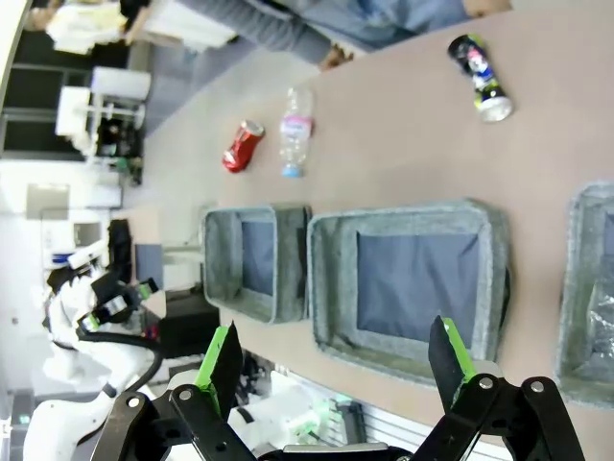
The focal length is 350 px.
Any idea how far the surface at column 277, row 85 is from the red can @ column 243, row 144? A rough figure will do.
About 175cm.
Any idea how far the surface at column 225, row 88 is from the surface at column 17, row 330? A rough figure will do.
About 514cm.
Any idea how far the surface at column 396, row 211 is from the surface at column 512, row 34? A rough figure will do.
About 30cm.
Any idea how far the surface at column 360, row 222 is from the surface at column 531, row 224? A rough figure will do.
About 27cm.
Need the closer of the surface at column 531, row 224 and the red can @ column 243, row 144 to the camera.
The surface at column 531, row 224 sits closer.
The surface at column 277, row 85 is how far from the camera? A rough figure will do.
That's 229cm.
